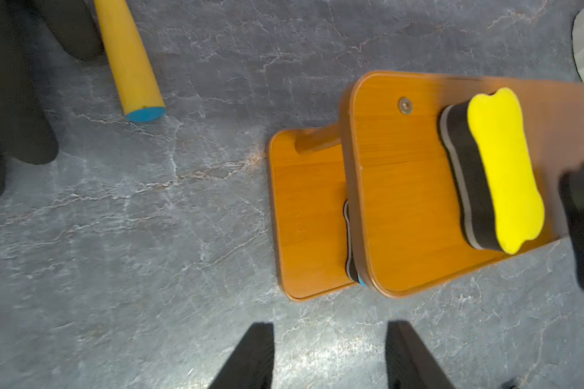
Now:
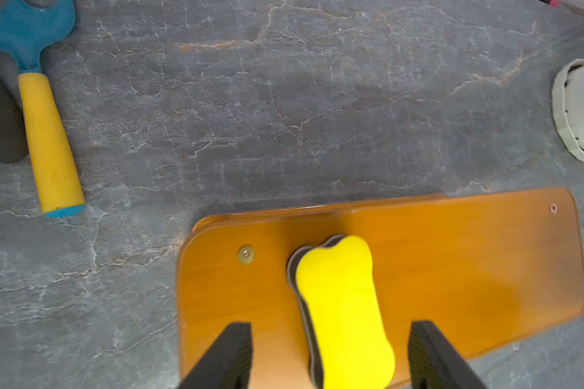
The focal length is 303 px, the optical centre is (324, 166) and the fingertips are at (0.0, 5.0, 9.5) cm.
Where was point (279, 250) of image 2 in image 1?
[430, 107]
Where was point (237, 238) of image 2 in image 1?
[396, 90]
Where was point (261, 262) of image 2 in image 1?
[417, 116]
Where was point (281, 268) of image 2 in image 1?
[433, 124]
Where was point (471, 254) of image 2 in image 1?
[573, 135]
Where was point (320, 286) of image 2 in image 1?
[489, 129]
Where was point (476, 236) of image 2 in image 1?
[576, 119]
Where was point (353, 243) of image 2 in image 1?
[507, 94]
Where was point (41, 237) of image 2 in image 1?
[119, 145]
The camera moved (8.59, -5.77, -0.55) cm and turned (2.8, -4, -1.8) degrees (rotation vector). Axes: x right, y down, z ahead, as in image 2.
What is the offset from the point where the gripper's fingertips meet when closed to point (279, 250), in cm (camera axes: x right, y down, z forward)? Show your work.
Match in image 1: (430, 107)
Lens distortion: small
Corrected for the turn = (430, 107) rotated by (-2.8, 4, 1.8) degrees = (455, 125)
Disparity in x = 455 - 279 = 176 px
Pixels from centre = 455 - 324 = 131 px
Depth = (focal length * move right - pixels from centre * move ahead) / disparity = (303 * 8.59 - 131 * (-0.55)) / 176 = (2602.77 - (-72.05)) / 176 = 2674.82 / 176 = 15.2 cm
Right of the camera: about -2.2 cm
Down from the camera: about 3.9 cm
Offset = (right, down, depth) - fingertips = (-2.2, 3.9, 15.2) - (0.0, 5.0, 9.5) = (-2.2, -1.1, 5.7) cm
Would the fingertips close on that exact spot? no
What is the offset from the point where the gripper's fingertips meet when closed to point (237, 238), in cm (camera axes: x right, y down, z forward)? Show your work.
Match in image 1: (396, 90)
Lens distortion: small
Corrected for the turn = (396, 90) rotated by (-2.8, 4, 1.8) degrees = (420, 107)
Disparity in x = 420 - 237 = 183 px
Pixels from centre = 420 - 324 = 96 px
Depth = (focal length * move right - pixels from centre * move ahead) / disparity = (303 * 8.59 - 96 * (-0.55)) / 183 = (2602.77 - (-52.8)) / 183 = 2655.57 / 183 = 14.5 cm
Right of the camera: about -4.1 cm
Down from the camera: about 3.2 cm
Offset = (right, down, depth) - fingertips = (-4.1, 3.2, 14.5) - (0.0, 5.0, 9.5) = (-4.1, -1.8, 5.0) cm
Would the fingertips close on that exact spot? no
